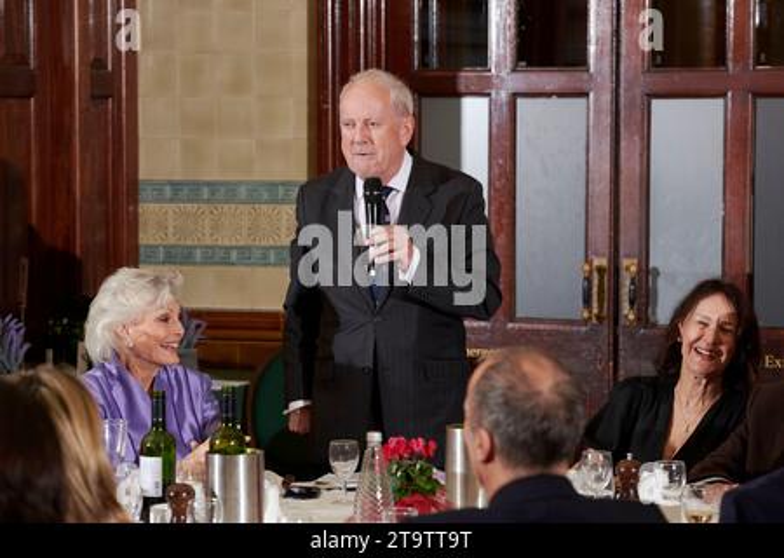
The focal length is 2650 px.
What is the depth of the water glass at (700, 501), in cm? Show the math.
Edges: (700, 484), (700, 523)
Physical size ≈ 8.3 cm
Apparent size = 523 − 484 = 39 px
Depth = focal length × physical size ÷ apparent size = 2650 × 8.3 ÷ 39 = 564.0 cm
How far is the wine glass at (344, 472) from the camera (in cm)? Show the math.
Edges: (343, 439), (343, 498)
Physical size ≈ 13.8 cm
Apparent size = 498 − 439 = 59 px
Depth = focal length × physical size ÷ apparent size = 2650 × 13.8 ÷ 59 = 619.8 cm
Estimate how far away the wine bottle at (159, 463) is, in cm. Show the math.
Edges: (157, 389), (157, 504)
Physical size ≈ 26.1 cm
Apparent size = 504 − 389 = 115 px
Depth = focal length × physical size ÷ apparent size = 2650 × 26.1 ÷ 115 = 601.4 cm
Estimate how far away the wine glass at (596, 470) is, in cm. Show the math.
Edges: (596, 449), (600, 496)
Physical size ≈ 10.9 cm
Apparent size = √((600 − 596)² + (496 − 449)²) = 47 px
Depth = focal length × physical size ÷ apparent size = 2650 × 10.9 ÷ 47 = 614.6 cm
